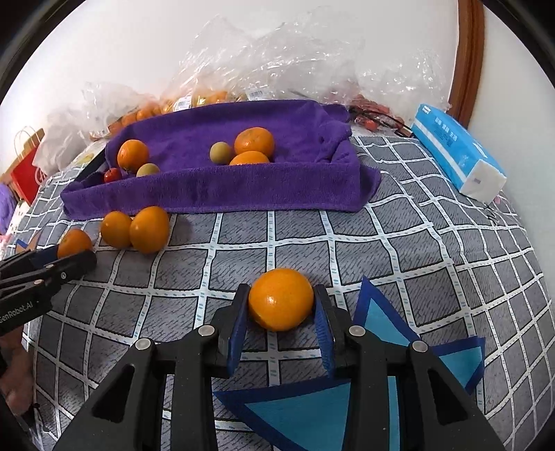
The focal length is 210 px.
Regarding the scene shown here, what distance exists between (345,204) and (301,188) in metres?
0.038

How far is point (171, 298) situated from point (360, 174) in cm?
16.4

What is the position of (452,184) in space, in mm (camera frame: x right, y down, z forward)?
(206, -63, 192)

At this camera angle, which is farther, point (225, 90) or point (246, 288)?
point (225, 90)

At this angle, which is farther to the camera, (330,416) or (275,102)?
(275,102)

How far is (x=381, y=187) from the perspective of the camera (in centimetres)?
18.3

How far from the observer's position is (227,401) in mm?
79

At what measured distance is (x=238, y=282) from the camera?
128 millimetres

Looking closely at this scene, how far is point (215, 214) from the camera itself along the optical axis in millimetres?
170

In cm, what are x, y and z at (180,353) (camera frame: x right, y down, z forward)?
(-3.6, 4.1, 6.1)

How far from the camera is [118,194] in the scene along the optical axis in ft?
0.497

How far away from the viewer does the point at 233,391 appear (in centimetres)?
8.4

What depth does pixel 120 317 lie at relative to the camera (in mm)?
105

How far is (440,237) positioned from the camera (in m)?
0.133

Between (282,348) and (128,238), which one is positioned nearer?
(282,348)

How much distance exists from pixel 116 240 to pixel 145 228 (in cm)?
3.9

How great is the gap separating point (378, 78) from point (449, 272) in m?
0.419
